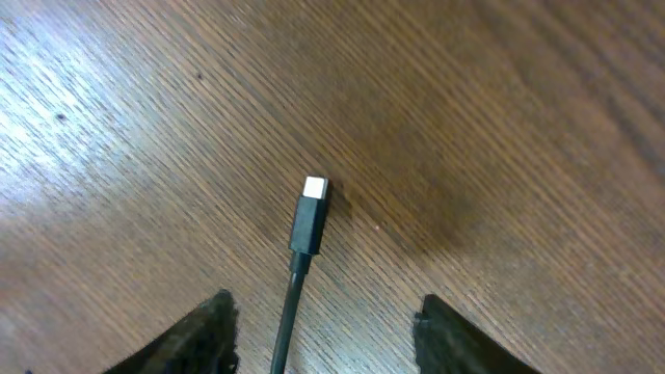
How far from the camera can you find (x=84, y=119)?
123 mm

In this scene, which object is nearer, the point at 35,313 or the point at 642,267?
the point at 642,267

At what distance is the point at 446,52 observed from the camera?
105mm

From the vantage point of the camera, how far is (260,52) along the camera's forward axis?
0.11 m

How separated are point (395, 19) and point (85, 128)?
116 millimetres

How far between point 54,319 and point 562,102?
7.87 inches

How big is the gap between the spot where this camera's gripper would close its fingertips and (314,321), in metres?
0.03

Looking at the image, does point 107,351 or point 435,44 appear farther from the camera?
point 107,351

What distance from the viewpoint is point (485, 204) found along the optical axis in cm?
10.8

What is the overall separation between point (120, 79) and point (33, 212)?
0.06 meters

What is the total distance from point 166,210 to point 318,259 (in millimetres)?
58

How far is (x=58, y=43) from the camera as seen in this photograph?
0.12 meters

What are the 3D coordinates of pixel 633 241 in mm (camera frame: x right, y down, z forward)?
(94, 17, 103)

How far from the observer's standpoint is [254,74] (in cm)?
11.3

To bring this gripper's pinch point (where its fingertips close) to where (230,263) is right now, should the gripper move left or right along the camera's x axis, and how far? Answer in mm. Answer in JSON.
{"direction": "left", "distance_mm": 36}

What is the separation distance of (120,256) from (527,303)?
0.14m

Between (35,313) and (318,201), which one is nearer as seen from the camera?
(318,201)

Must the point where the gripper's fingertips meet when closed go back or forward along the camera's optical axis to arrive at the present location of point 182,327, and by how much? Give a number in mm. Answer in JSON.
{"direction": "back", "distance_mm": 25}

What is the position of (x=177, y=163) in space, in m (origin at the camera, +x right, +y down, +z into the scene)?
(-0.054, -0.008, 0.120)

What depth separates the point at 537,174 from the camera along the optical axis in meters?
0.10

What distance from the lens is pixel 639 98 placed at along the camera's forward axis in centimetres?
9.9

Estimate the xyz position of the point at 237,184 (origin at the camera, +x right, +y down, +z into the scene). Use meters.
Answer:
(-0.032, -0.001, 0.118)

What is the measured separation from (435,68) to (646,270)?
9.1cm

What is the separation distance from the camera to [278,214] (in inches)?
4.59

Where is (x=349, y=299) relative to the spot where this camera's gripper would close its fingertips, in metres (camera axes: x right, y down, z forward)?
(0.007, 0.005, 0.022)
